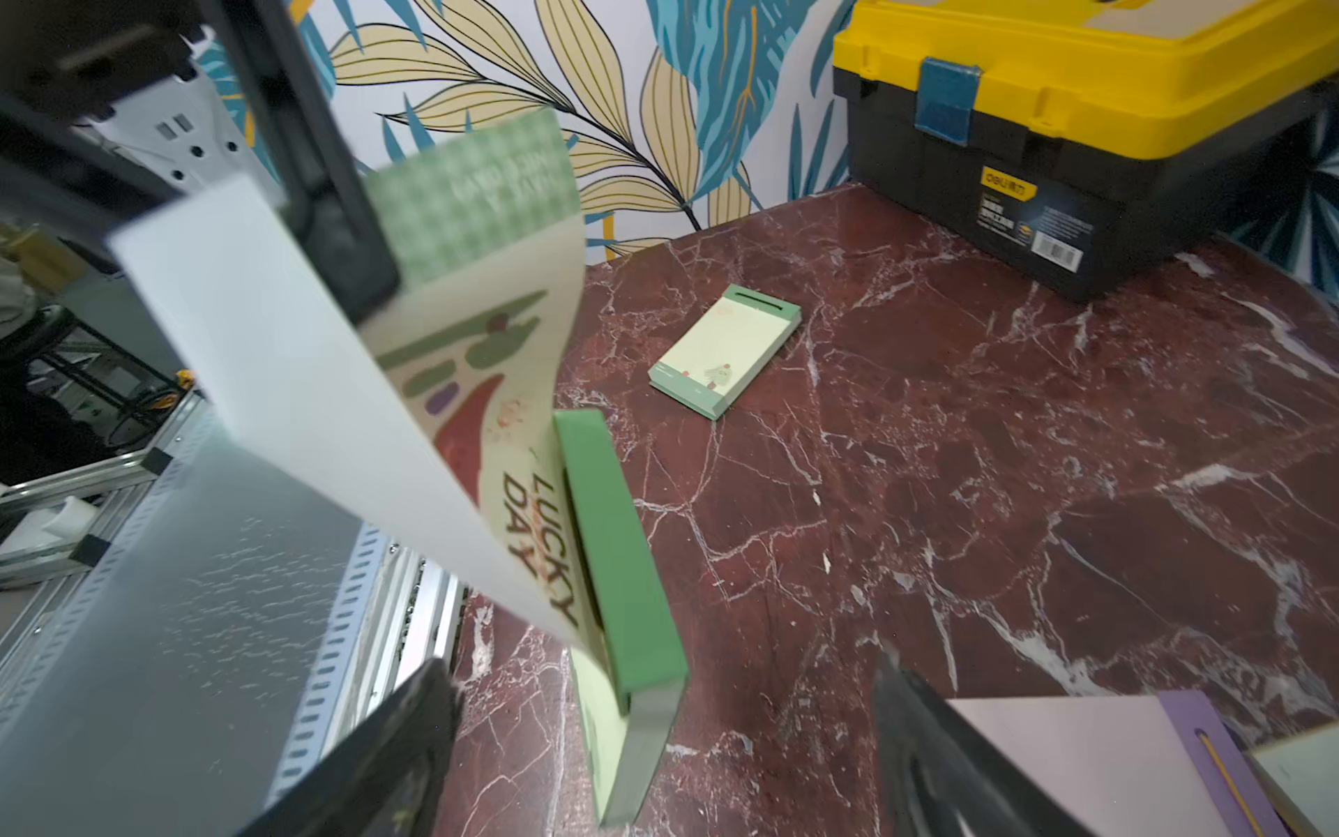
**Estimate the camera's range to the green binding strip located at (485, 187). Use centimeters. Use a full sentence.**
The photo places the green binding strip located at (485, 187) at a depth of 7.0 cm.

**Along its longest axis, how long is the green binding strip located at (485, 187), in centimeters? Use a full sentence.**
The physical length of the green binding strip located at (485, 187) comes to roughly 2.9 cm.

